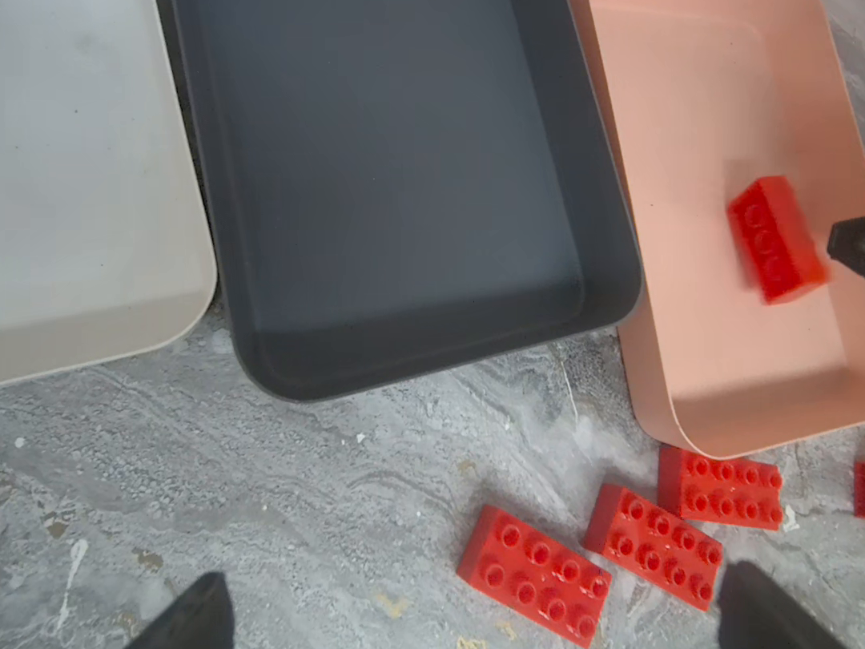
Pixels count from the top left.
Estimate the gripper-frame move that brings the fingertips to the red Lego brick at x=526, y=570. It's 24 mm right, 122 mm down and 99 mm forward in the gripper's frame.
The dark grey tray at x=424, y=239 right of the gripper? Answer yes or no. no
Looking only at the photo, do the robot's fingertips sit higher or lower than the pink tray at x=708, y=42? In the photo, the robot's fingertips appear lower than the pink tray at x=708, y=42.
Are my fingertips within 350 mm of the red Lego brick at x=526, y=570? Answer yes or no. yes
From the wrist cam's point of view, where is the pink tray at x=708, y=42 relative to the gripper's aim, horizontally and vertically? It needs 164 mm right and 64 mm up.
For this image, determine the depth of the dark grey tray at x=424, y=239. Its depth is about 269 mm.
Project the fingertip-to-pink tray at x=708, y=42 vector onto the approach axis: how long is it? Looks like 337 mm.
